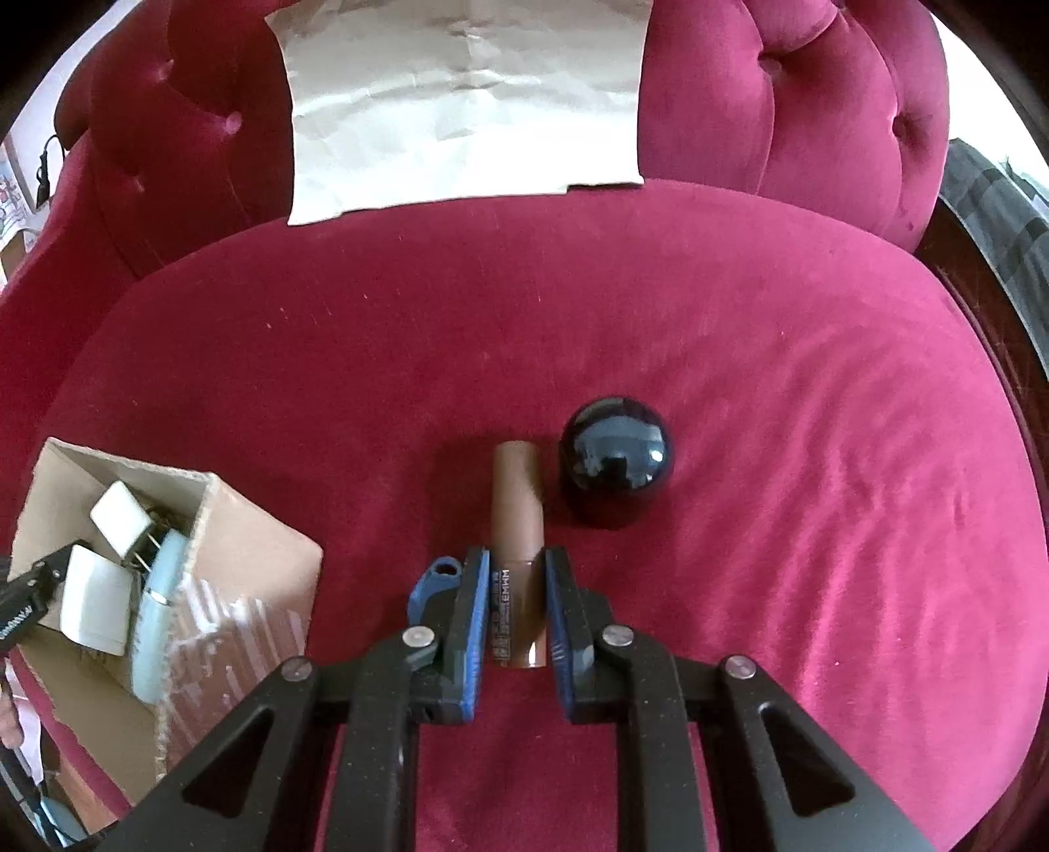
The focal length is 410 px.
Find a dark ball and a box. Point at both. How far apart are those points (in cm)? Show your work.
Dark ball: pixel (613, 451), depth: about 11.9 cm
Box: pixel (242, 605), depth: about 9.8 cm
Difference across the image: about 12.4 cm
Depth difference = 11.9 - 9.8 = 2.1 cm
Total distance = sqrt(difference across the image^2 + depth difference^2) = sqrt(12.4^2 + 2.1^2) = 12.6 cm
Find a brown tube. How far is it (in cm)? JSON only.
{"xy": [518, 580], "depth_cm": 11.2}
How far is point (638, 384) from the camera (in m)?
0.17
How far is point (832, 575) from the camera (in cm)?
12.7
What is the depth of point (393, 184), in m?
0.27
